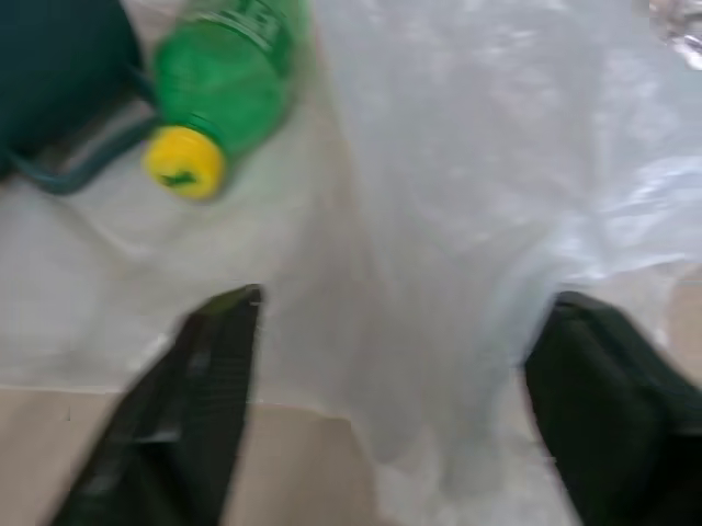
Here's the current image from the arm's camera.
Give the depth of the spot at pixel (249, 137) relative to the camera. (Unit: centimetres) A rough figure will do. ~18 centimetres.
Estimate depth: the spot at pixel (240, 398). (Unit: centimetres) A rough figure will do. ~8 centimetres.
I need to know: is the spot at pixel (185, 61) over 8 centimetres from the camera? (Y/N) Y.
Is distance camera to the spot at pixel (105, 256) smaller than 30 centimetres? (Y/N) Y.
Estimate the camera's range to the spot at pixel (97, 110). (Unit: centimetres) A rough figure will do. ~20 centimetres.
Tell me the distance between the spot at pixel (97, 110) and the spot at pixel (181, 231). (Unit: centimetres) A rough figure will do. ~8 centimetres.
